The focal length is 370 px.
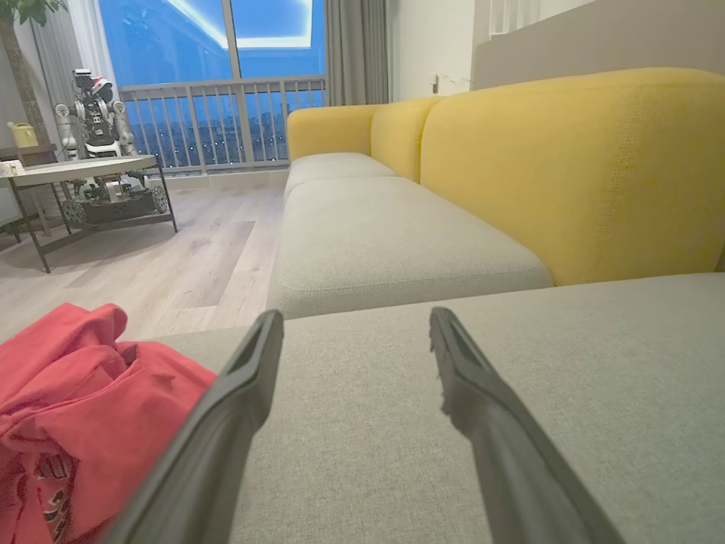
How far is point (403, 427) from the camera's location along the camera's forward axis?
1.008ft

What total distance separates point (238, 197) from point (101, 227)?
975mm

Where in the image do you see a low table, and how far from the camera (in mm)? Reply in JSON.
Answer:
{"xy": [69, 171], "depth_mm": 1539}

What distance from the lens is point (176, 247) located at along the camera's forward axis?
182.4 cm

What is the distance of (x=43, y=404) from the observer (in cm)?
19.5

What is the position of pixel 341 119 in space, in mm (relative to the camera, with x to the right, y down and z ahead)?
(-141, -997, 2381)

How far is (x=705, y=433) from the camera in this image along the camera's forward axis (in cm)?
28.6

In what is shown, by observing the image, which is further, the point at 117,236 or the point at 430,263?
the point at 117,236

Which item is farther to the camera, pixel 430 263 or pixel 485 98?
pixel 485 98

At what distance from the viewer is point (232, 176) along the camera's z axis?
316.0 centimetres

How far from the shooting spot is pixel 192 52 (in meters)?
2.92

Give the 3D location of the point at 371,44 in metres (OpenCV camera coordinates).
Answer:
(0.072, -1.830, 2.901)

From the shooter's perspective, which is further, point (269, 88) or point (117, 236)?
point (269, 88)

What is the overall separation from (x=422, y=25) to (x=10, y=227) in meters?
2.79

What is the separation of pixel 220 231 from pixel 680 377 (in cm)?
202.0

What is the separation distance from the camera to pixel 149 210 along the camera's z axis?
2378 millimetres

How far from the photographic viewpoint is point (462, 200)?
3.712 ft

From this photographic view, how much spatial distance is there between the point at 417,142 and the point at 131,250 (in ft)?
4.89
